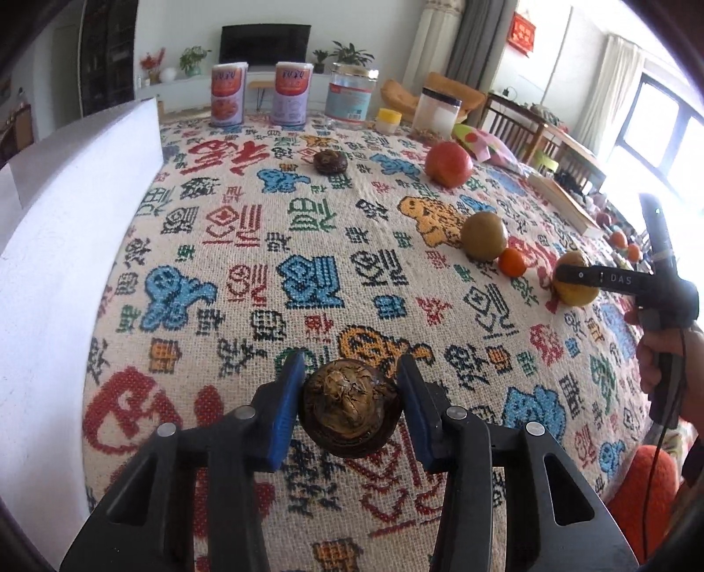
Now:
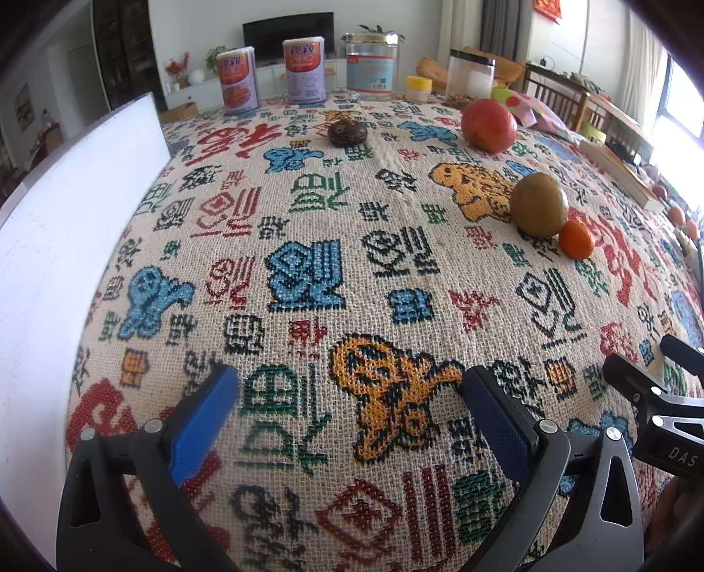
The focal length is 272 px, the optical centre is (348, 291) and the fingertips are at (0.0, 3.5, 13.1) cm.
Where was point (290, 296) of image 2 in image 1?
[302, 297]
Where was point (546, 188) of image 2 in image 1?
[490, 224]
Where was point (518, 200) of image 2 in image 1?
[468, 232]
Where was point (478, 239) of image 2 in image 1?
[436, 260]
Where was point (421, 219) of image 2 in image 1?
[393, 243]
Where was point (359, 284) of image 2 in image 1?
[352, 291]
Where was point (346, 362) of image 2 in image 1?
[349, 344]
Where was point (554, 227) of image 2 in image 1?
[495, 253]
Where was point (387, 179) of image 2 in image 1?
[365, 208]
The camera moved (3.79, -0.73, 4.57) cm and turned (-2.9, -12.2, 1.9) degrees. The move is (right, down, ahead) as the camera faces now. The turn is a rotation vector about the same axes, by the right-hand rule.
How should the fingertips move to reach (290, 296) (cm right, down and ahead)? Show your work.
Match in image 1: (302, 297)
Lens distortion: small
Without the rotation = (302, 297) rotated by (2.9, 12.2, -1.9) degrees = (360, 284)
Disparity in x = 360 - 290 = 70 px
Pixels from centre = 360 - 348 = 12 px
Depth = (focal length · move right - pixels from centre · move ahead) / disparity = (272 · 3.79 - 12 · 4.57) / 70 = (1030.88 - 54.84) / 70 = 976.04 / 70 = 13.9 cm
Right of the camera = (x - centre x) · depth / focal length = (290 - 348) · 13.9 / 272 = -3.0 cm
Down from the camera = (y - centre y) · depth / focal length = (296 - 291) · 13.9 / 272 = 0.3 cm
Offset = (right, down, depth) - fingertips = (-3.0, 0.3, 13.9) - (0.0, 3.5, 13.1) = (-3.0, -3.2, 0.8) cm
Would closing now pinch that exact spot? no
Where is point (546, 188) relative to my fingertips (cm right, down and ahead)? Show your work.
Match in image 1: (490, 224)
Lens distortion: too large to triangulate
Estimated depth ≈ 14.2 cm
Right of the camera ≈ 13.8 cm
Down from the camera ≈ -7.1 cm
Offset = (right, down, depth) - fingertips = (13.8, -7.1, 14.2) - (0.0, 3.5, 13.1) = (13.8, -10.6, 1.1) cm
Would closing now pinch that exact spot? no
